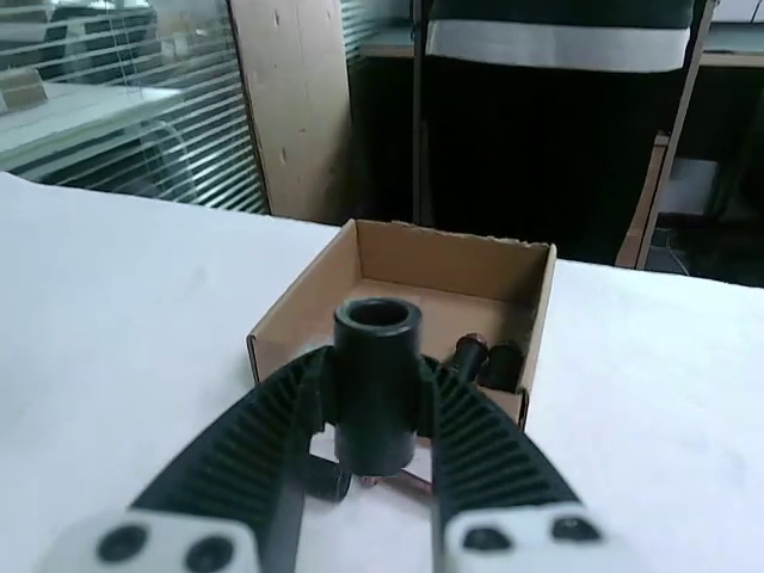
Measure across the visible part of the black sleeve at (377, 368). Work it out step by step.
Real size: about 4.7 cm
Edges: (377, 297), (377, 476)
Apparent size = 476 - 297 = 179 px
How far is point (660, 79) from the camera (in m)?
0.73
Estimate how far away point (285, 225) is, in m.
0.53
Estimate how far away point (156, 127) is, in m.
0.94
